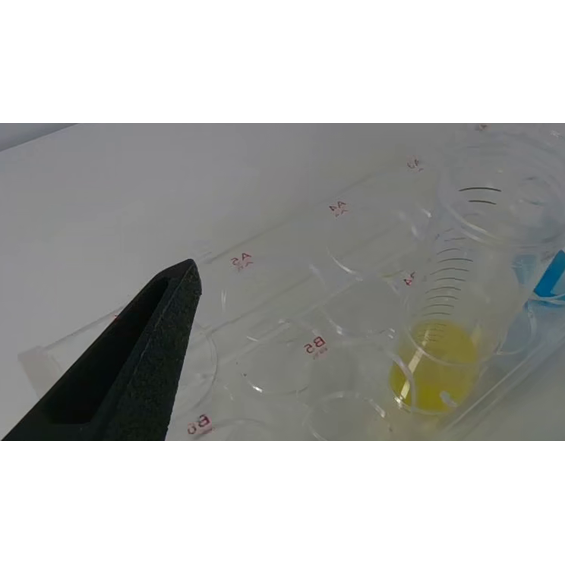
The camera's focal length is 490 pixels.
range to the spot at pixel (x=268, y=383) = 0.20 meters
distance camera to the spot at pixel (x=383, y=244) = 0.25 meters
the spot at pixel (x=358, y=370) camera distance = 0.21 meters
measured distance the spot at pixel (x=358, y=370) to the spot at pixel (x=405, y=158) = 0.14 meters
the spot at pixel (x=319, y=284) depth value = 0.23 meters
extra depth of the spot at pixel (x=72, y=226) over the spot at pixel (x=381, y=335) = 0.04 meters
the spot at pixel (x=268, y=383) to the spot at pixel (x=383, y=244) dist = 0.09 meters
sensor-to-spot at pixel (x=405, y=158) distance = 0.28 meters
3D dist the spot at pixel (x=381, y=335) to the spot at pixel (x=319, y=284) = 0.04 meters
